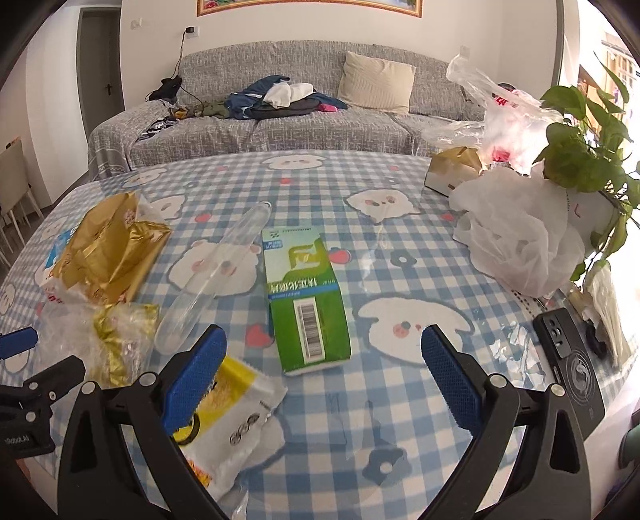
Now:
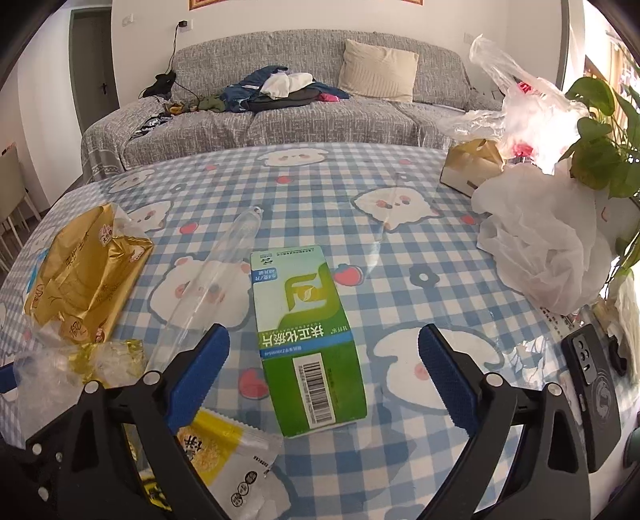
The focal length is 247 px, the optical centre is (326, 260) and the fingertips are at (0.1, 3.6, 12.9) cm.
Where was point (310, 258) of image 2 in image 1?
[308, 234]
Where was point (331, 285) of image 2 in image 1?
[324, 254]
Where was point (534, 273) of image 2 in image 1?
[503, 258]
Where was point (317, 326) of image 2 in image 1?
[312, 279]
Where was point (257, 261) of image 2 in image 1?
[267, 235]
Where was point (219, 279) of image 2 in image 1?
[230, 257]
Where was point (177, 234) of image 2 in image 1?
[192, 222]
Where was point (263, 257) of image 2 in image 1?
[272, 232]
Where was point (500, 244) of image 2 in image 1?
[472, 235]
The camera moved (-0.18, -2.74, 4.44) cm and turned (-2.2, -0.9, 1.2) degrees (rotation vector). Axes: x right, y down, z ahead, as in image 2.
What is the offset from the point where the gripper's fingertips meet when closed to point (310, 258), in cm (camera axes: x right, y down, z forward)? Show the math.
Same point in image 1: (308, 234)
Lens distortion: small
Corrected for the turn = (308, 234) rotated by (2.2, 0.9, -1.2) degrees = (311, 225)
Parallax in y = 225 - 258 = -33 px
Pixels from centre = 225 - 260 = -35 px
Depth = (focal length * move down - pixels from centre * move ahead) / parallax = (247 * (-2.74) - (-35) * 4.44) / (-33) = (-676.78 - (-155.4)) / (-33) = -521.38 / (-33) = 15.8 cm
Right of the camera = (x - centre x) * depth / focal length = (310 - 326) * 15.8 / 247 = -1.0 cm
Down from the camera = (y - centre y) * depth / focal length = (258 - 260) * 15.8 / 247 = -0.1 cm
From the fingertips = (right, down, depth) - fingertips = (-1.0, -0.1, 15.8) - (0.1, 3.6, 12.9) = (-1.1, -3.7, 2.9) cm
If I closed now, would that point be between the fingertips? no
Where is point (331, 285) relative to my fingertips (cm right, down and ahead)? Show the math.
Same point in image 1: (324, 254)
Lens distortion: small
Corrected for the turn = (324, 254) rotated by (2.2, 0.9, -1.2) degrees = (328, 244)
Parallax in y = 244 - 285 = -41 px
Pixels from centre = 244 - 260 = -16 px
Depth = (focal length * move down - pixels from centre * move ahead) / parallax = (247 * (-2.74) - (-16) * 4.44) / (-41) = (-676.78 - (-71.04)) / (-41) = -605.74 / (-41) = 14.8 cm
Right of the camera = (x - centre x) * depth / focal length = (331 - 326) * 14.8 / 247 = 0.3 cm
Down from the camera = (y - centre y) * depth / focal length = (285 - 260) * 14.8 / 247 = 1.5 cm
From the fingertips = (right, down, depth) - fingertips = (0.3, 1.5, 14.8) - (0.1, 3.6, 12.9) = (0.2, -2.1, 1.9) cm
If I closed now, would that point be between the fingertips? no
